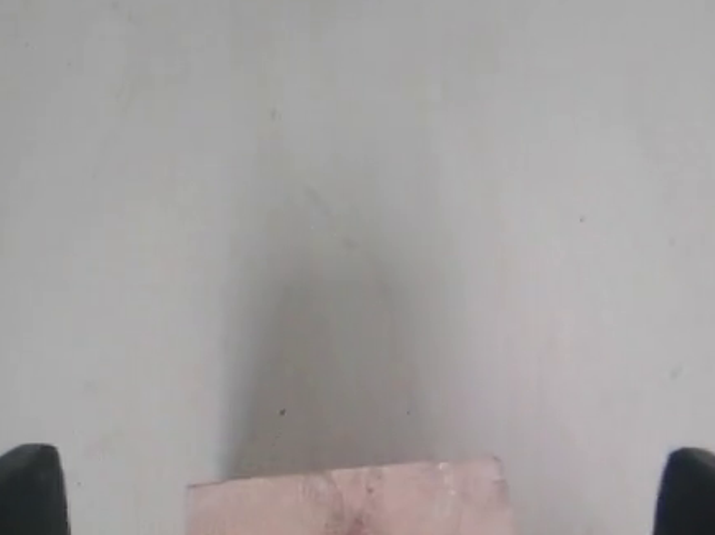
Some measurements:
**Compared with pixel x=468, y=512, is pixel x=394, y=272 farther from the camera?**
Yes

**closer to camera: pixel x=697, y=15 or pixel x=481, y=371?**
Pixel x=481, y=371

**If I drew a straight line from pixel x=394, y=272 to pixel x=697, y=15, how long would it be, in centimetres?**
19.2 centimeters

